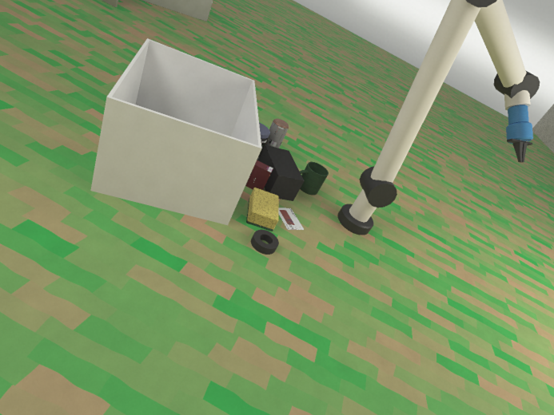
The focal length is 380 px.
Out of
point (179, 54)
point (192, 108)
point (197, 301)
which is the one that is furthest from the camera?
point (192, 108)

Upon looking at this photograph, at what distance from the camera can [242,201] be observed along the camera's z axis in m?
1.01

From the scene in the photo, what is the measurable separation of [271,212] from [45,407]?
0.58 metres

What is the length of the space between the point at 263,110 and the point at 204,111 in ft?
1.50

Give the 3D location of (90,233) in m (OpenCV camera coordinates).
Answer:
(-0.350, 0.049, 0.731)

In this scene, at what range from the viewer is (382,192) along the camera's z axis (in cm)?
102.7

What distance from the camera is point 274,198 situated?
100.4 centimetres

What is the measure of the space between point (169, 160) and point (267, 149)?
39.3cm

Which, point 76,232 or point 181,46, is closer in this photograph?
point 76,232

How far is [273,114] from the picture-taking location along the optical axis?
5.134 ft

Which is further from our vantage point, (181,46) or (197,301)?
(181,46)

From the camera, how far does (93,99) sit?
1101mm

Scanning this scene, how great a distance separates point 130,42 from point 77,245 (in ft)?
3.72

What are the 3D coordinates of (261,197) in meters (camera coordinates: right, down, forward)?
(-0.041, -0.026, 0.981)

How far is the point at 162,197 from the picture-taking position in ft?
2.77

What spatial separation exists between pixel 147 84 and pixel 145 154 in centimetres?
39.8

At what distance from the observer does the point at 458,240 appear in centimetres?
135.2

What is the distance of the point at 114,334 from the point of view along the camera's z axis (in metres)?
0.60

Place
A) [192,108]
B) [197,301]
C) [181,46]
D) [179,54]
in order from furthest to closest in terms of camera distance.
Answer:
[181,46]
[192,108]
[179,54]
[197,301]

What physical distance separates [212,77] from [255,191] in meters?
0.36

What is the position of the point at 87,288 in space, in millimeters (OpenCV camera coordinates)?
(-312, 134, 641)

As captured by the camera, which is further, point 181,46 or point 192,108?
point 181,46

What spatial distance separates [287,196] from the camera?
42.88 inches
